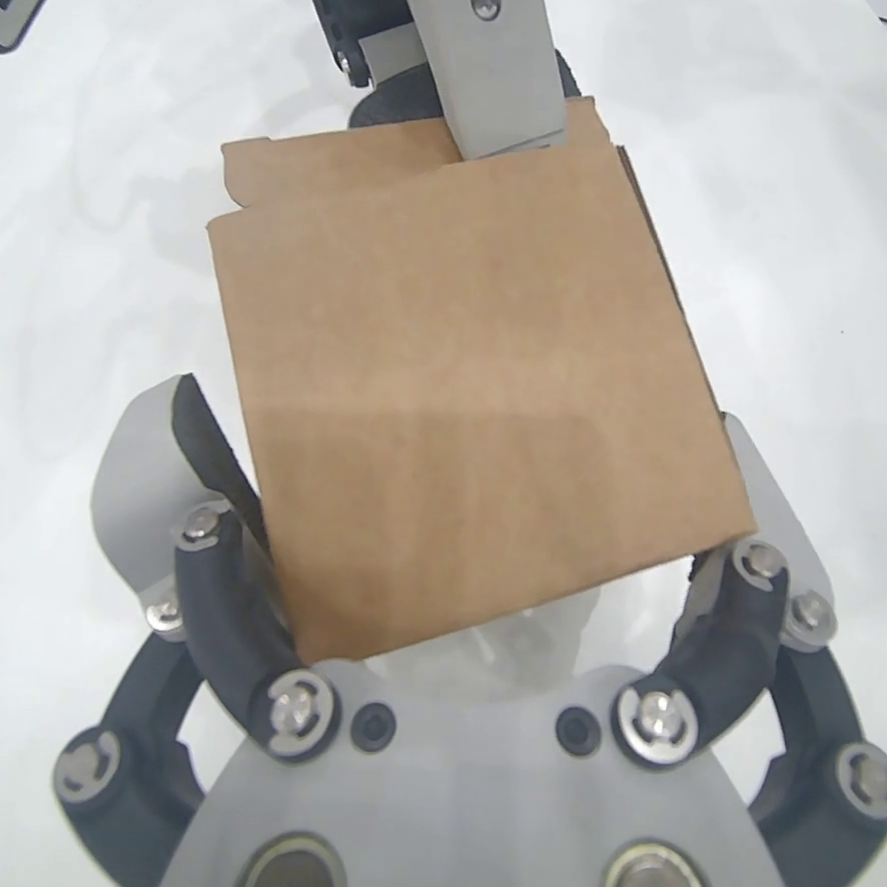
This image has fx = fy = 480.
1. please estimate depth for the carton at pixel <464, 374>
3.3 in, roughly.
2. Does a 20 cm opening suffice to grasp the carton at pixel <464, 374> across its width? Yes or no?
Yes
